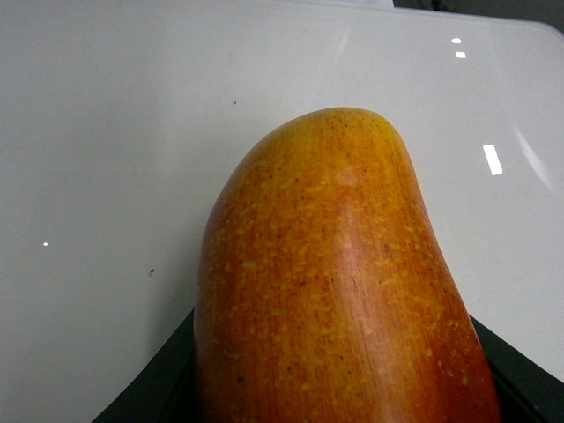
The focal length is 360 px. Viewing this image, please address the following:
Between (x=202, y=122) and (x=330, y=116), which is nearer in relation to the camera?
(x=330, y=116)

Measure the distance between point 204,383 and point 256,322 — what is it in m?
0.02

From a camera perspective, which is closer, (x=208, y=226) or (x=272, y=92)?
(x=208, y=226)

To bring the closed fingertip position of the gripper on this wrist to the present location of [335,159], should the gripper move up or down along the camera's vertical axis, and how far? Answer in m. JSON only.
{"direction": "up", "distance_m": 0.034}

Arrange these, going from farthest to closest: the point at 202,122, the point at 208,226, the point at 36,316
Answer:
the point at 202,122
the point at 36,316
the point at 208,226

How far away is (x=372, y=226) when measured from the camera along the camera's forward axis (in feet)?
0.21

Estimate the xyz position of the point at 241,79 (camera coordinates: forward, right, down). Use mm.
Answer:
(158, -22, -62)

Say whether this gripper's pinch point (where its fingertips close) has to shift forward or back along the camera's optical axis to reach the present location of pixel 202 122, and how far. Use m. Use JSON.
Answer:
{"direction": "forward", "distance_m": 0.045}

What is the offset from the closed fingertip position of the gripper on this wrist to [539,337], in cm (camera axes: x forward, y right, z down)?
(3.0, 8.3, 2.1)

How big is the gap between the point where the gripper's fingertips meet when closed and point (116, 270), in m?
0.07

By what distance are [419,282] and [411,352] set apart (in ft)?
0.04

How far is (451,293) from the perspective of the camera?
0.223 feet

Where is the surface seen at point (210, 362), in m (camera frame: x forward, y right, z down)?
(0.062, -0.014, 0.025)

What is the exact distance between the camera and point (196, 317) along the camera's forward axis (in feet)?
0.23

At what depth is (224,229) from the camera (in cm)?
6.8

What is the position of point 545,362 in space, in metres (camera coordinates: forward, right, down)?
(0.121, 0.087, 0.049)

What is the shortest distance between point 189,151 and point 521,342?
0.14m

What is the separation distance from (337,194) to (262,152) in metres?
0.02

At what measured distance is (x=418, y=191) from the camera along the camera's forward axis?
7.6 centimetres

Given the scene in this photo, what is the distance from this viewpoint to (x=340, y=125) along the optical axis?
74mm

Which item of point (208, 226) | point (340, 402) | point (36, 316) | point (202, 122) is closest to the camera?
point (340, 402)

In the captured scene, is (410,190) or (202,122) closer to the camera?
(410,190)

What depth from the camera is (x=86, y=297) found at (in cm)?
11.0

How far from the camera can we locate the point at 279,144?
0.07m

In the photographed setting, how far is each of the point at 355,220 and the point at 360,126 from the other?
23 mm

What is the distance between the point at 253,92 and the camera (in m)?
0.16
